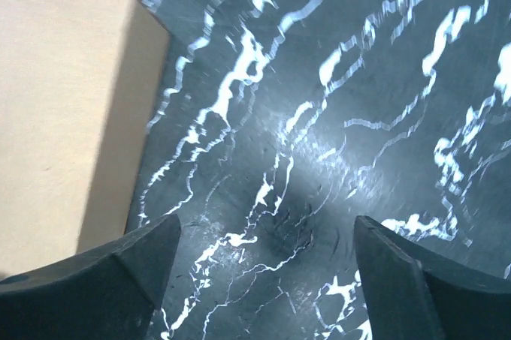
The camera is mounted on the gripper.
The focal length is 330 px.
Which way should the end effector shift to line up with the box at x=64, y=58, left or right?

Easy: left.

What's the depth of the box in this frame?

The depth is 18.6 cm.

